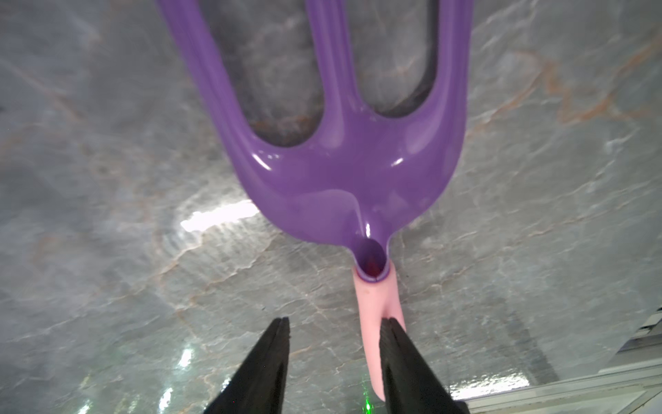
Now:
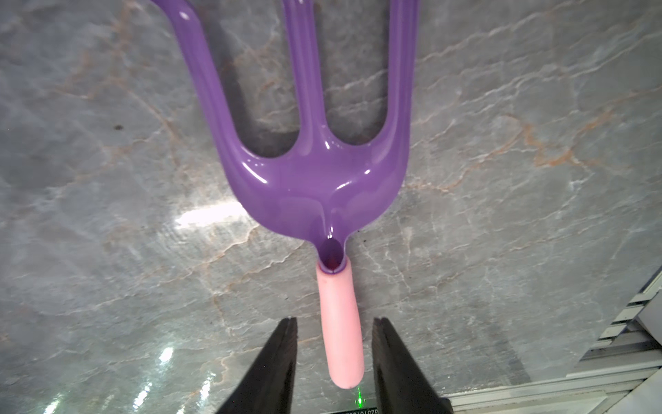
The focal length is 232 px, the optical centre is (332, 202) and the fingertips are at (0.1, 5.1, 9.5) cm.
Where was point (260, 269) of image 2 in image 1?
[225, 277]
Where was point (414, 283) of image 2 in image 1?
[413, 282]
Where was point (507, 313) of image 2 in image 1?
[528, 310]
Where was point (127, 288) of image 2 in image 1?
[75, 308]
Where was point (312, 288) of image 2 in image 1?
[291, 296]
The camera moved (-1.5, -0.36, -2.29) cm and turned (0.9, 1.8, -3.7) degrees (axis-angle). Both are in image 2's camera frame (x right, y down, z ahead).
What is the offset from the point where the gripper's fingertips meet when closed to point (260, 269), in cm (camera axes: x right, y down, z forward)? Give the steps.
In image 1: (225, 277)
Lens distortion: small
Without the rotation = (225, 277) rotated by (-0.9, -1.8, 3.7) degrees = (211, 275)
Shift in x = 211 - 260 = -49 px
Pixels from centre = 211 - 332 = -121 px
Depth = (focal length · move right - pixels from centre · move ahead) / shift = (232 · (-1.5) - (-121) · (-2.29)) / (-49) = (-348 - 277.09) / (-49) = -625.09 / (-49) = 12.8 cm
Right of the camera ≈ -4.0 cm
Down from the camera ≈ 3.5 cm
From the fingertips = (right, down, depth) - fingertips = (-4.0, 3.5, 12.8) - (0.1, 5.1, 9.5) = (-4.1, -1.6, 3.3) cm
If I closed now, would that point be between the fingertips? no
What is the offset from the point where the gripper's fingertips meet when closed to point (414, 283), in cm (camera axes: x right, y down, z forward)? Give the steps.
In image 1: (413, 282)
Lens distortion: small
Without the rotation = (413, 282) rotated by (-0.9, -1.8, 3.7) degrees = (400, 290)
Shift in x = 400 - 414 = -14 px
Pixels from centre = 400 - 332 = 68 px
Depth = (focal length · move right - pixels from centre · move ahead) / shift = (232 · (-1.5) - 68 · (-2.29)) / (-14) = (-348 - (-155.72)) / (-14) = -192.28 / (-14) = 13.7 cm
Right of the camera ≈ 4.8 cm
Down from the camera ≈ 4.5 cm
From the fingertips = (right, down, depth) - fingertips = (4.8, 4.5, 13.7) - (0.1, 5.1, 9.5) = (4.7, -0.6, 4.2) cm
If I closed now, would that point be between the fingertips? no
